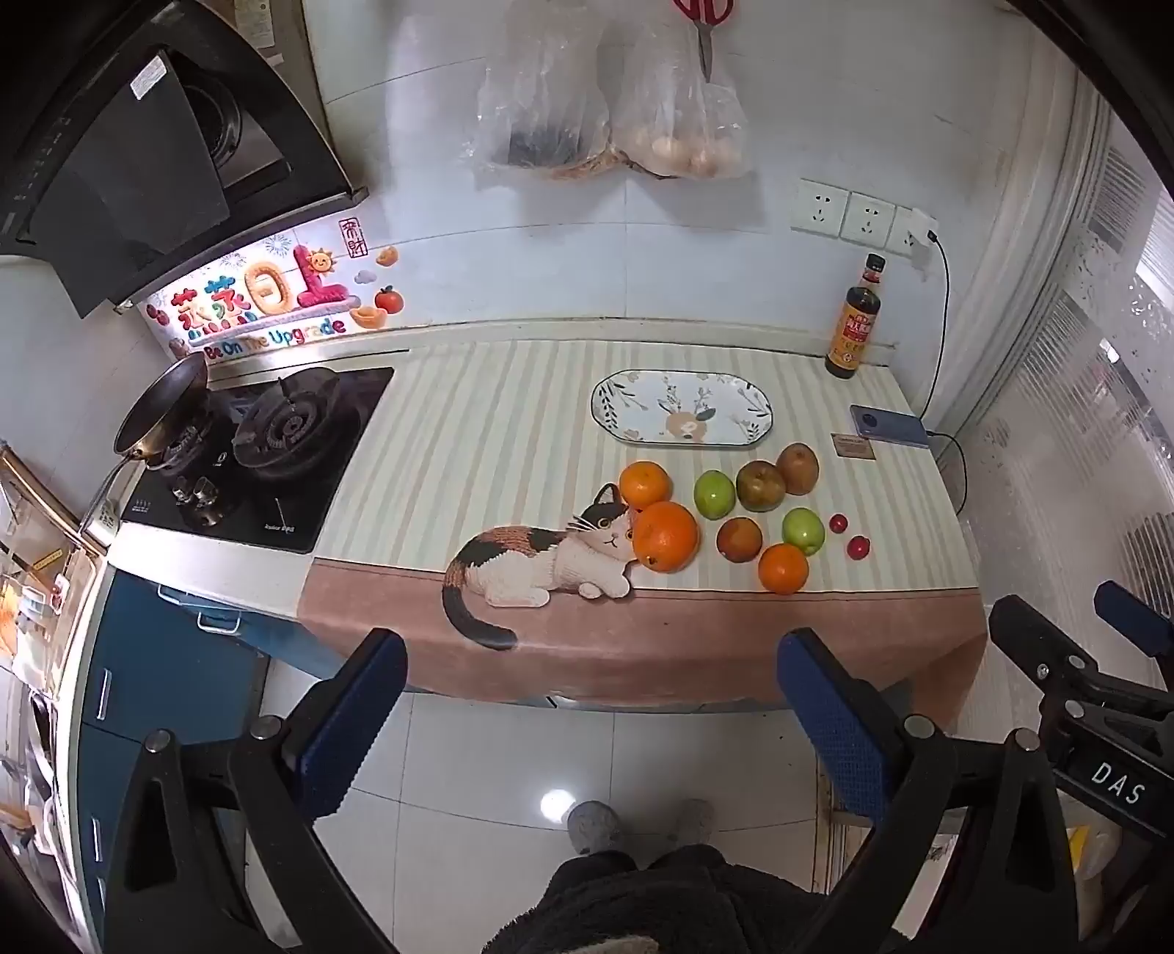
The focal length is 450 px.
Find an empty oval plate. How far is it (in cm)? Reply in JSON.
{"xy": [683, 408], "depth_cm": 67.6}
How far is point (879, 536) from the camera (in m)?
0.540
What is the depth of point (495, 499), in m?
0.604
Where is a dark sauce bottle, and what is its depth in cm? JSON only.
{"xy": [855, 320], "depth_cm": 62.2}
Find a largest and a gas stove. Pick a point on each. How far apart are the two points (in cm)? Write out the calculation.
Largest: at (666, 536), depth: about 49.4 cm
Gas stove: at (261, 456), depth: about 64.1 cm
Difference across the image: about 67.7 cm
Depth difference = 64.1 - 49.4 = 14.7 cm
Total distance = sqrt(difference across the image^2 + depth difference^2) = sqrt(67.7^2 + 14.7^2) = 69.3 cm
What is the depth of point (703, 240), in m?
0.615
